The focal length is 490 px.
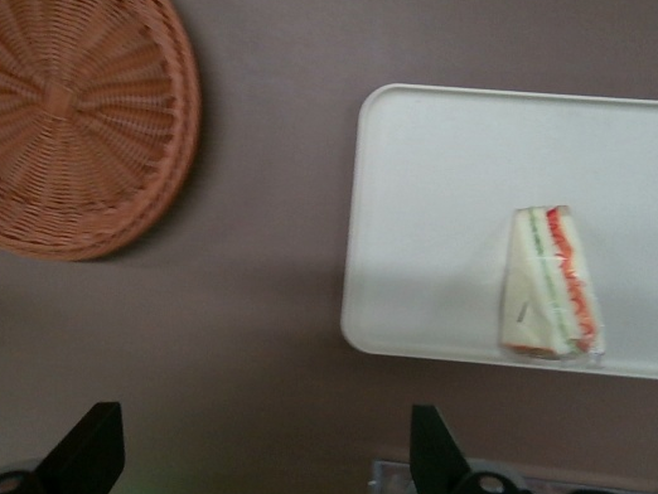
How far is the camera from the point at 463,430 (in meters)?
0.53

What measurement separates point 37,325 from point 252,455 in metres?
0.28

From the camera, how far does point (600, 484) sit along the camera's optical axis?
536 millimetres

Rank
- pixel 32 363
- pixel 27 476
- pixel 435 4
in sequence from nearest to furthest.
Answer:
1. pixel 27 476
2. pixel 435 4
3. pixel 32 363

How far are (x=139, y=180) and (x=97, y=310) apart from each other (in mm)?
157

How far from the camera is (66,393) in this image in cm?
53.9

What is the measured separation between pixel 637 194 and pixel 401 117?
0.23 m

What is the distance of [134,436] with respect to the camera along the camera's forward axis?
54.7cm

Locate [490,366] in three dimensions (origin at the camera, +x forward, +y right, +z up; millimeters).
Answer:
(514, 168, -124)

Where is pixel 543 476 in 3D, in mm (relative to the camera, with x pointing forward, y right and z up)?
(537, 234, -251)

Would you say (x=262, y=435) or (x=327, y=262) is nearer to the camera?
(x=327, y=262)

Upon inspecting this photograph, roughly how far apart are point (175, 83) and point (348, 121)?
0.527ft

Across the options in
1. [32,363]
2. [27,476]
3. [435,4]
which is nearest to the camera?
[27,476]

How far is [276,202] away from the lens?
48.6 cm

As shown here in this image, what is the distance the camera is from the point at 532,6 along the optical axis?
442 mm

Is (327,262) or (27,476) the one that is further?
(327,262)

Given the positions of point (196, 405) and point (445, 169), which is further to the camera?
point (196, 405)

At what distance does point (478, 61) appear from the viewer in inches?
17.84

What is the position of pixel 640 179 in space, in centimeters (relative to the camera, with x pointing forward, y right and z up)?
(46.8, 29.1, 6.3)

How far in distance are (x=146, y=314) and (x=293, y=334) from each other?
0.16 m

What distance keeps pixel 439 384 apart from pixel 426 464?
41.6 cm

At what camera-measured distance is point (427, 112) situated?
463 mm

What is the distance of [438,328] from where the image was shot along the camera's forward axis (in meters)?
0.51
